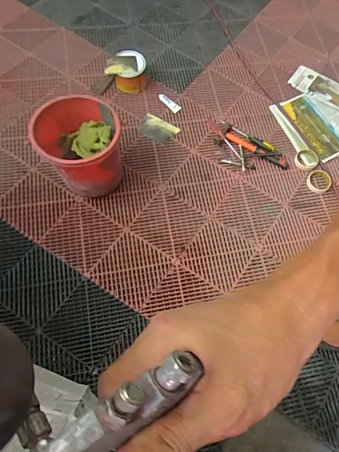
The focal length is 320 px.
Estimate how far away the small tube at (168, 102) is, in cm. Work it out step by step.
Endpoints: (158, 95), (180, 111)
Real size ≈ 10.9 cm
Apparent size = √((180 − 158)² + (111 − 95)²) = 27 px
Distance from the camera = focal length × real size ÷ apparent size = 320 × 10.9 ÷ 27 = 129.2 cm
